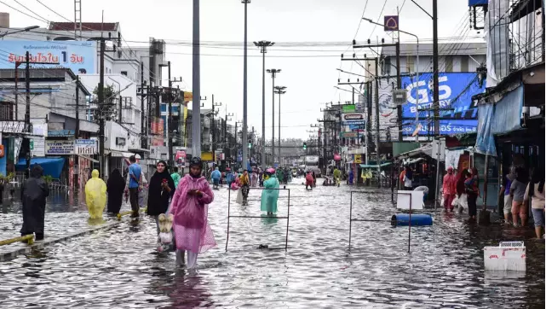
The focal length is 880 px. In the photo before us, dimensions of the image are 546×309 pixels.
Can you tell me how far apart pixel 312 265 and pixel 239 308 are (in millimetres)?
4322

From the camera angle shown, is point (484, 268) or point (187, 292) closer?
point (187, 292)

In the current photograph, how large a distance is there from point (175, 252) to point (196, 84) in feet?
44.4

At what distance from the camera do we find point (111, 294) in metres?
10.1

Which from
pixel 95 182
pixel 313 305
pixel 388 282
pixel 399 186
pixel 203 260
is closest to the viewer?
pixel 313 305

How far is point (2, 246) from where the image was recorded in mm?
15609

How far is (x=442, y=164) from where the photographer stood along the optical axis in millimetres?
42531

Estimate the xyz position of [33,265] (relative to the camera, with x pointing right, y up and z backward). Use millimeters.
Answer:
(-3634, -1675, -13320)

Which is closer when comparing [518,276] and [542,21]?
[518,276]

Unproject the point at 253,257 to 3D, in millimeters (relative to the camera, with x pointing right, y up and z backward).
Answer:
(-322, -1687, -14422)

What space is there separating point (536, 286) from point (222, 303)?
4.04 metres

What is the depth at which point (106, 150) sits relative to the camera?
70000mm

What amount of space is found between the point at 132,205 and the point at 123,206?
6.51m

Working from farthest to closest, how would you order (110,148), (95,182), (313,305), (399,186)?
(110,148), (399,186), (95,182), (313,305)

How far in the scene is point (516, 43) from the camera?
89.0 feet

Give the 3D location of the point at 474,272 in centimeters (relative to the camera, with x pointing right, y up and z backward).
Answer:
(282, -165, -1229)

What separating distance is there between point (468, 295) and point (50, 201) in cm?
3075

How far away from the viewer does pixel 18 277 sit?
11.8 meters

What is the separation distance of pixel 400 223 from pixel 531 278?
10658mm

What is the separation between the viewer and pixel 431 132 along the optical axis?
65.5 meters

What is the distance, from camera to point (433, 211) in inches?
1198

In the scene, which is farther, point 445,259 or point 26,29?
point 26,29

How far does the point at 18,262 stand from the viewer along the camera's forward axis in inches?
539
